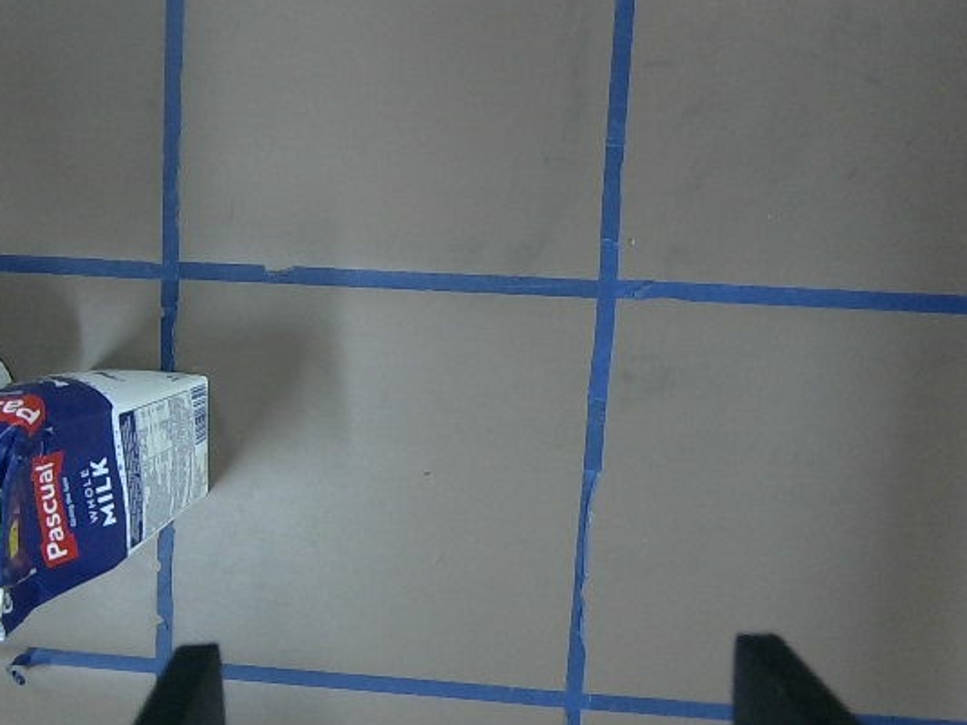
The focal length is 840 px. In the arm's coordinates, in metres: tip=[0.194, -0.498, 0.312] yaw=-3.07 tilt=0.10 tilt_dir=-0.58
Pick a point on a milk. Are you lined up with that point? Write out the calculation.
Milk: pixel (46, 481)
Spot straight below the gripper: (478, 426)
Error right in the image: about -0.168 m
Error up in the image: about 0.002 m
Image right, in the arm's axes = (cos(yaw), sin(yaw)) = (cos(-3.07), sin(-3.07)) = (-0.997, -0.072)
Image up, in the arm's axes = (-sin(yaw), cos(yaw)) = (0.072, -0.997)
Move = error right * image right + error up * image up = -0.168 * (-0.997, -0.072) + 0.002 * (0.072, -0.997) = (0.168, 0.010) m
Goal = tip + move = (0.194, -0.498) + (0.168, 0.010) = (0.362, -0.488) m
Distance to move = sqrt(0.168^2 + 0.010^2) = 0.168 m
Lined up (within 0.02 m)? 0.168 >= 0.02, so no
